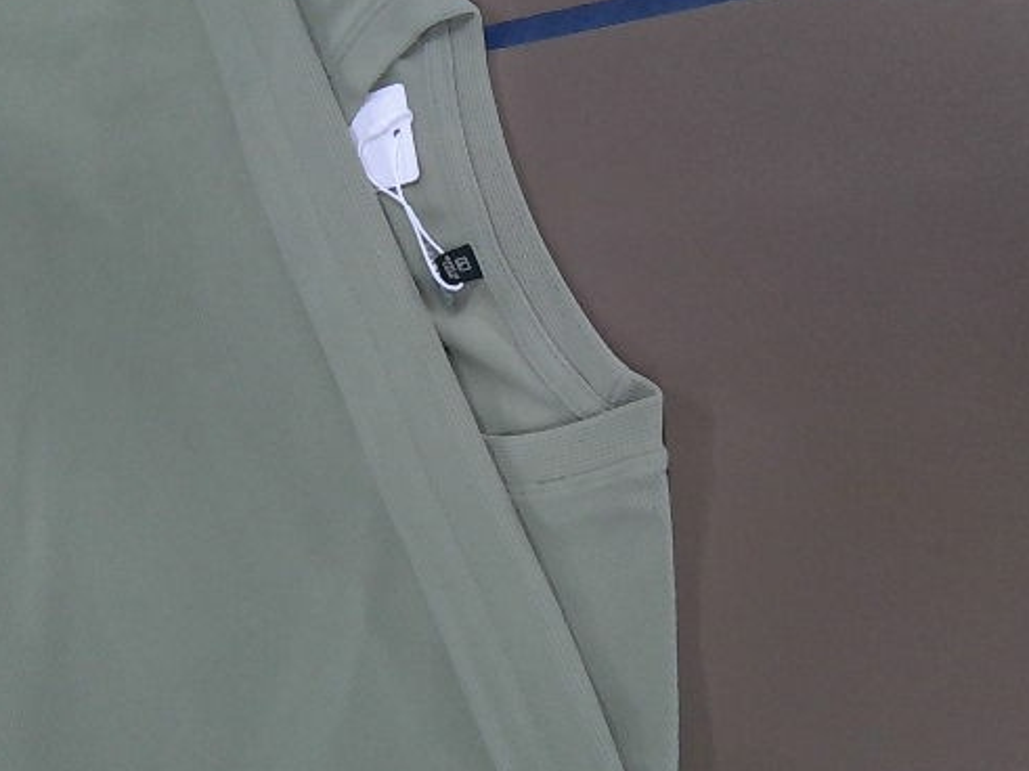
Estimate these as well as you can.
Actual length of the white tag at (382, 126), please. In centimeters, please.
approximately 4 cm

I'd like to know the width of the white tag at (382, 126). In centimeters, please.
approximately 2 cm

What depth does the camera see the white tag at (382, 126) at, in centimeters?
approximately 38 cm

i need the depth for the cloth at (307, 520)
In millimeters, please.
approximately 380 mm

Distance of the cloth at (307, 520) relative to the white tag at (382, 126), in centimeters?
approximately 16 cm

